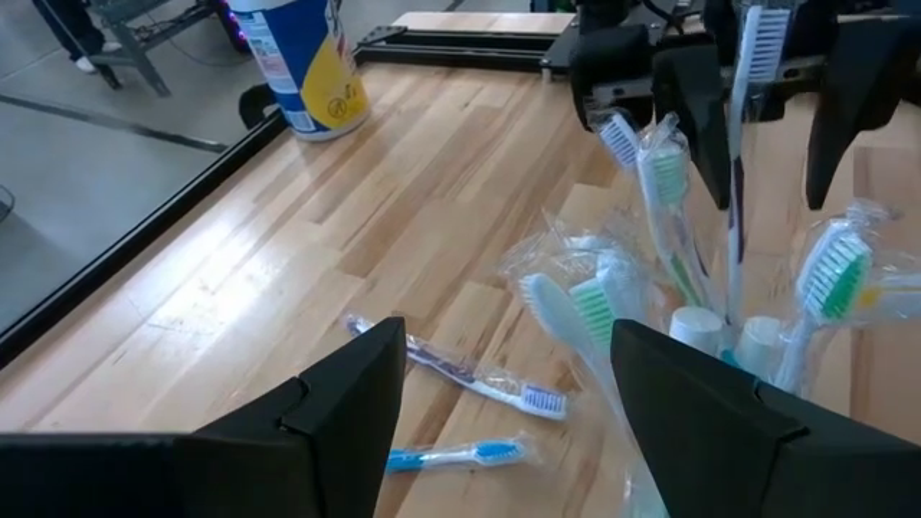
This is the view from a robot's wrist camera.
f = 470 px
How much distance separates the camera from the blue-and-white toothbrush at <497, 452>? 28.9 centimetres
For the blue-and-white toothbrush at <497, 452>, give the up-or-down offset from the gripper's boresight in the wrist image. Down by 15.5 centimetres
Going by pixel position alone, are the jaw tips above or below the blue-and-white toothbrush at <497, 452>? Above
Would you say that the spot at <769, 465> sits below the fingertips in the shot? Yes
